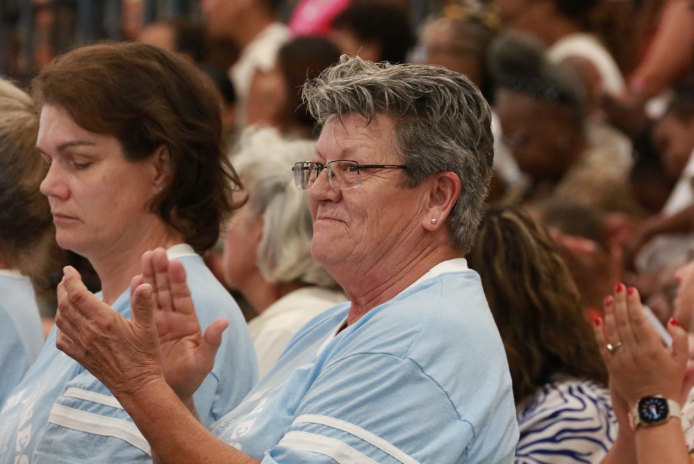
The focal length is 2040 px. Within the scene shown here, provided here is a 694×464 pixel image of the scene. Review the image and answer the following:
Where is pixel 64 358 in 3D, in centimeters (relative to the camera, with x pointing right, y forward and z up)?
(-72, 517, -32)

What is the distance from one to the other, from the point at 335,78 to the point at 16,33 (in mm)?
14603

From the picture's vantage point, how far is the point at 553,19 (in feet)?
42.0

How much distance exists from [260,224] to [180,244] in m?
1.85

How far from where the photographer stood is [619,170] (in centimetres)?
1114

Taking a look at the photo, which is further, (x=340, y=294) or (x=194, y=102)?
(x=340, y=294)

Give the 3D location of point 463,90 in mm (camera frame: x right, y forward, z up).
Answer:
(248, 4332, 301)

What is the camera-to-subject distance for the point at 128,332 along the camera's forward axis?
410 centimetres

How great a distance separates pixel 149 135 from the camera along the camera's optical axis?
521 cm

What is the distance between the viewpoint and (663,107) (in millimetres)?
11766

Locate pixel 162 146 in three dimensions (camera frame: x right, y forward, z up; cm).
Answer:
(-48, 531, 22)

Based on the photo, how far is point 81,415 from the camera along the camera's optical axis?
4.71 metres

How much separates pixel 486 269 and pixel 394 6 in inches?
241

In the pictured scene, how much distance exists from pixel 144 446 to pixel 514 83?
23.0 ft

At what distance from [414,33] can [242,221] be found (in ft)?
18.7

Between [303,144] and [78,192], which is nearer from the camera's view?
[78,192]

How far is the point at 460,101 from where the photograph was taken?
4301 millimetres

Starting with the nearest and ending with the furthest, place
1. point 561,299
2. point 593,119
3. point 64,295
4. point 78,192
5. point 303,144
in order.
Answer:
point 64,295 < point 78,192 < point 561,299 < point 303,144 < point 593,119

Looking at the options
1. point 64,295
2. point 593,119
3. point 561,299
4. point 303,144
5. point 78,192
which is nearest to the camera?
point 64,295

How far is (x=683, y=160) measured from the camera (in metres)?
10.7

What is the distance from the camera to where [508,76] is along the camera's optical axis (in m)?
11.3

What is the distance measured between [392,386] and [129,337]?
0.59 metres
